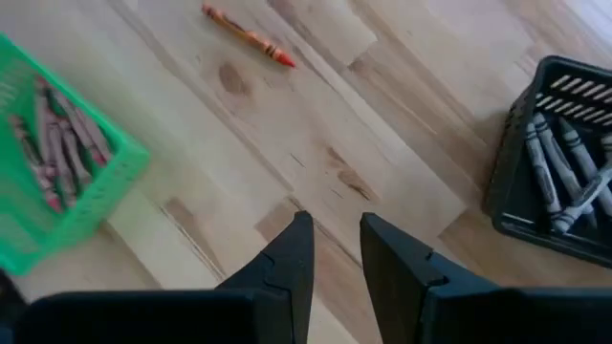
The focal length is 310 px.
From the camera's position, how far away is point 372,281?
0.090 metres

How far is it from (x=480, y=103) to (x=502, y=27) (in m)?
0.064

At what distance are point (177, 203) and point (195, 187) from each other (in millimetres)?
20

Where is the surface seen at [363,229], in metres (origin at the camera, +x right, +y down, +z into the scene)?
(0.016, 0.018, 0.098)

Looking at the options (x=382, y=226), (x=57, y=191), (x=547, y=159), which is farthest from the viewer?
(x=57, y=191)

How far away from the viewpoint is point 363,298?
0.780 feet

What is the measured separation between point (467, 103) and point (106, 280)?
32.3cm

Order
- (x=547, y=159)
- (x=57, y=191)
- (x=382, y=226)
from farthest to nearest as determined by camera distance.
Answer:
(x=57, y=191) → (x=547, y=159) → (x=382, y=226)

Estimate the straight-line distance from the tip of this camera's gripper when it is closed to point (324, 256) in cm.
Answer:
14.1

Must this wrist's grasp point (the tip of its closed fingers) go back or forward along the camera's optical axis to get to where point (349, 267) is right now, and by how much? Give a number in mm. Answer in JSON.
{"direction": "forward", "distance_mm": 131}

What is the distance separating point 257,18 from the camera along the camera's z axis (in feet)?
0.842

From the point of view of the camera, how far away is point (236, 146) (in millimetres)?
251

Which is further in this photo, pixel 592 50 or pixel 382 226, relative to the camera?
pixel 592 50

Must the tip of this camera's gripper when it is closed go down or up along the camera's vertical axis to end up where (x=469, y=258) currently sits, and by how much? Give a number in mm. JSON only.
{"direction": "down", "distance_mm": 47}

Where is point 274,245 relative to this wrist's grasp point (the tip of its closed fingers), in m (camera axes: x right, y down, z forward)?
(-0.020, 0.000, -0.032)

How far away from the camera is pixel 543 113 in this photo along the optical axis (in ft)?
0.753

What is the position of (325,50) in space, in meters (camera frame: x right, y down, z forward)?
(0.011, -0.099, 0.251)

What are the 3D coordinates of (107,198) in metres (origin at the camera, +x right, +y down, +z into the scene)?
(-0.154, 0.019, 0.231)

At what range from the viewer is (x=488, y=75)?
24.2cm

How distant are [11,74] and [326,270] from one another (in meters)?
0.305

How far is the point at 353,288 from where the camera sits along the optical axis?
0.239 m

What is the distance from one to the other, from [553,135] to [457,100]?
0.073 metres

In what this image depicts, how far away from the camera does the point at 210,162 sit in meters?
0.252

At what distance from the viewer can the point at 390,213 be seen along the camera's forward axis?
9.46 inches

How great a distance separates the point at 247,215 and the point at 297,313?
0.190m

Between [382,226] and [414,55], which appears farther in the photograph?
[414,55]
